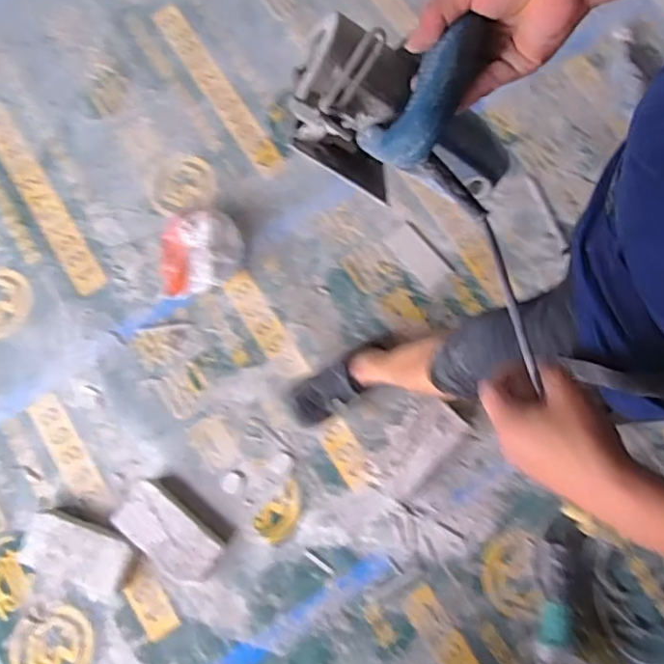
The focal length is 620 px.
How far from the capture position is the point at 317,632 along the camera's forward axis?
1309 millimetres

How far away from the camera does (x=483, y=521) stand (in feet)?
4.305

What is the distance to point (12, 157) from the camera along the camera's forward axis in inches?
58.27

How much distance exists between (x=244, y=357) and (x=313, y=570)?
1.511 ft

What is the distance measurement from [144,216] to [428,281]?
66.8 centimetres

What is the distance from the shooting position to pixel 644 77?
1354 mm

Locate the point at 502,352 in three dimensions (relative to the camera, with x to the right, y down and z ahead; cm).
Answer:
(23.2, 2.4, 82.5)

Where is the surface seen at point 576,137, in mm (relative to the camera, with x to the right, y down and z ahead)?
(585, -466, 1392)

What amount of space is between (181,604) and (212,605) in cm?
6.2

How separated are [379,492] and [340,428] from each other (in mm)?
154

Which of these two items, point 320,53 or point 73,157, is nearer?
point 320,53

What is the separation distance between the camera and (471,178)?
1.698 feet

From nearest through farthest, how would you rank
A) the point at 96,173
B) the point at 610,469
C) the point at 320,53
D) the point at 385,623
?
1. the point at 610,469
2. the point at 320,53
3. the point at 385,623
4. the point at 96,173

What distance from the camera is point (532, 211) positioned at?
1.372 m

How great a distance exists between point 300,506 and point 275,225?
60.6 centimetres

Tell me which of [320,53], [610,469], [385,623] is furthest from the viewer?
[385,623]

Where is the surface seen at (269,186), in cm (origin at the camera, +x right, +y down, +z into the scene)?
(-14.2, -35.1, 145.0)

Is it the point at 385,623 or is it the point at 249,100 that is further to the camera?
the point at 249,100

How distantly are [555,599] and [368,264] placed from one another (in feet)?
2.528

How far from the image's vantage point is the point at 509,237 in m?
1.357

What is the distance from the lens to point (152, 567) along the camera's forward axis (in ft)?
4.415

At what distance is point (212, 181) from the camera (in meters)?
1.437
